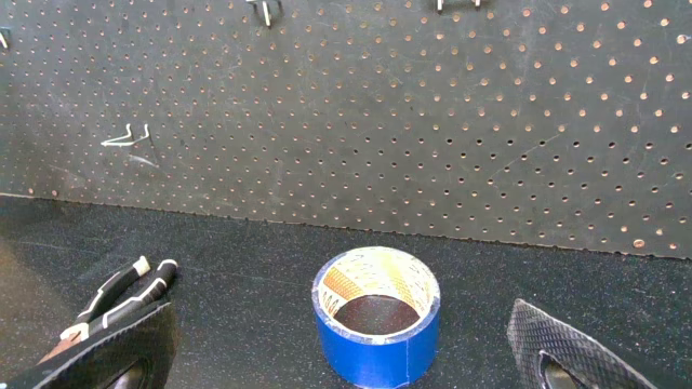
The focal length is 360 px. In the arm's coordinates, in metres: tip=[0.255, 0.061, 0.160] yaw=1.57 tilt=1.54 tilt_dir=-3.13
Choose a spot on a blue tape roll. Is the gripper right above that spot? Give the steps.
Blue tape roll: pixel (376, 317)
Spot straight below the gripper: below the picture
Error right in the picture ≈ 0.010 m
Error up in the picture ≈ 0.132 m
Picture right, in the arm's axes = (cos(yaw), sin(yaw)) = (cos(1.57), sin(1.57)) = (0.001, 1.000)
Picture up, in the arm's axes = (-sin(yaw), cos(yaw)) = (-1.000, 0.001)
Move = error right × picture right + error up × picture up = 0.010 × (0.001, 1.000) + 0.132 × (-1.000, 0.001) = (-0.132, 0.010) m
Target = tip + move = (0.255, 0.061) + (-0.132, 0.010) = (0.123, 0.071) m
Length of the move = √((-0.132)² + 0.010²) = 0.132 m
Lined up (within 0.02 m)? 0.132 ≥ 0.02, so no
